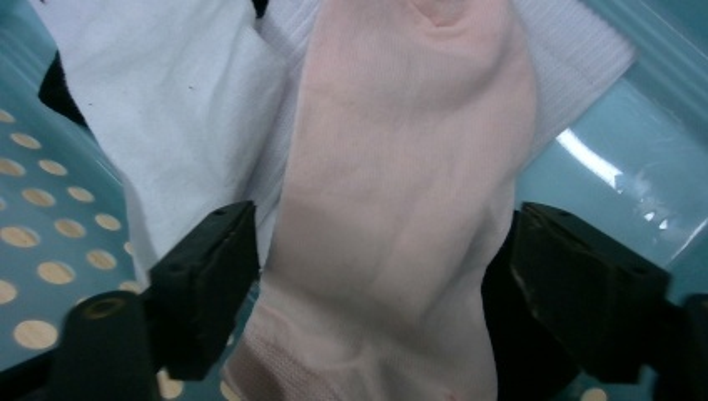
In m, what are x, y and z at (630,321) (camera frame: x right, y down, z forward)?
(0.048, 0.021, 0.062)

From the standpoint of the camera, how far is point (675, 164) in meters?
0.132

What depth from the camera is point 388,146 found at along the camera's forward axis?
111 mm

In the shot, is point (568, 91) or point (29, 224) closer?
point (29, 224)

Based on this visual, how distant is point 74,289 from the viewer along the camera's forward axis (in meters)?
0.102

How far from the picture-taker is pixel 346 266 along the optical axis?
0.109 meters

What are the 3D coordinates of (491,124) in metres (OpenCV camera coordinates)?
(0.045, -0.025, 0.119)

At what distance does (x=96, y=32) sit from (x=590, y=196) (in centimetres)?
20.0

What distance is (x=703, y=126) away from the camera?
130mm

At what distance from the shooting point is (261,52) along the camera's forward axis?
3.96 inches

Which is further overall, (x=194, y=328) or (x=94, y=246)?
(x=94, y=246)

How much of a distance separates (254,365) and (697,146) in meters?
0.172

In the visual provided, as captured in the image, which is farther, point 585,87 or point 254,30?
point 585,87

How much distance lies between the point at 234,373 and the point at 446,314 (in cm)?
7.0

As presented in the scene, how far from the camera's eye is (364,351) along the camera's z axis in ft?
0.374

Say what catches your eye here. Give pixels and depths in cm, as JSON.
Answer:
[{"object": "pink sock", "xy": [401, 208], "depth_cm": 11.2}]

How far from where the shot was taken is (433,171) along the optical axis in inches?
4.50

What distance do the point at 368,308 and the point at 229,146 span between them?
0.065 metres
